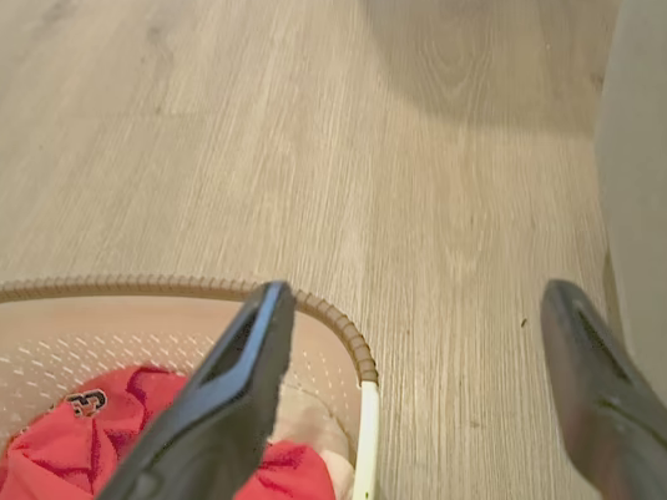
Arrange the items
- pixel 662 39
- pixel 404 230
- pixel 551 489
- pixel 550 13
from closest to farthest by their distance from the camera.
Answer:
pixel 662 39, pixel 551 489, pixel 404 230, pixel 550 13

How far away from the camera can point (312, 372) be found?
388 mm

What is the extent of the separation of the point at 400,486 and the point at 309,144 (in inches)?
13.51

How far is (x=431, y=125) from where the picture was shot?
615 mm

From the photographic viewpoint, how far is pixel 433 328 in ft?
1.610

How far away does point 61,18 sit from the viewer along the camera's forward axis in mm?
853

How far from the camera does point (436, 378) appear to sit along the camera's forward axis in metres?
0.468

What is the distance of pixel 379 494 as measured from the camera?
43.4cm

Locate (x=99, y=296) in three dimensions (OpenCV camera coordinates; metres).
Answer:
(-0.137, 0.026, 0.383)

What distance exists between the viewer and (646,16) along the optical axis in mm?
318

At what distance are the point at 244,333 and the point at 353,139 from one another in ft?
1.766

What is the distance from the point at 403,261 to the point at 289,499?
220mm

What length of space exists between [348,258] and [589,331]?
453 millimetres

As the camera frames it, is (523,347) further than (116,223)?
No

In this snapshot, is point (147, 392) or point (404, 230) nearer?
point (147, 392)

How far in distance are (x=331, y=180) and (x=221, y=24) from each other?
1.046 feet

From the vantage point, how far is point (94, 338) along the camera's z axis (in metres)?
0.416

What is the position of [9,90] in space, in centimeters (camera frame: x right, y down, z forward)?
(-39.1, -19.6, 77.7)

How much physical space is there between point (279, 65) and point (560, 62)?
32.0cm

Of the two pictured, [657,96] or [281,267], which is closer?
[657,96]

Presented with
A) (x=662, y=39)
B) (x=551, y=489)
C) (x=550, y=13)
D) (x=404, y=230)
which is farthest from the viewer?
(x=550, y=13)

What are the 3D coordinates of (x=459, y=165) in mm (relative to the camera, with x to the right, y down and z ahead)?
(121, -82, 576)

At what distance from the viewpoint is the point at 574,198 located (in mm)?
527
